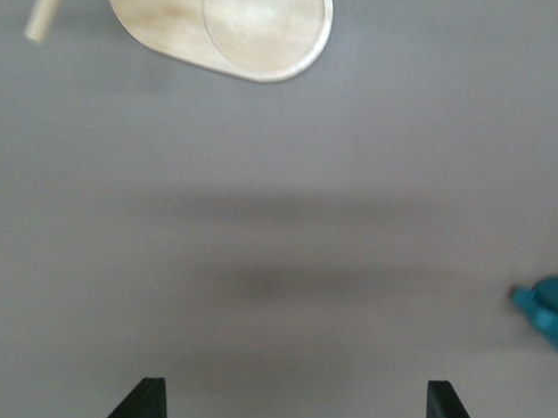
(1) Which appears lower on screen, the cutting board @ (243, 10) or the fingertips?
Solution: The fingertips.
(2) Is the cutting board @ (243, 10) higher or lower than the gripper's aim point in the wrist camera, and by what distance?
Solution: 24.4 centimetres up.
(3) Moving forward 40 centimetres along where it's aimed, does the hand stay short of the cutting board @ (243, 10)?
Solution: No.
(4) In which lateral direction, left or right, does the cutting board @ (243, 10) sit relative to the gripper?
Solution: Left.
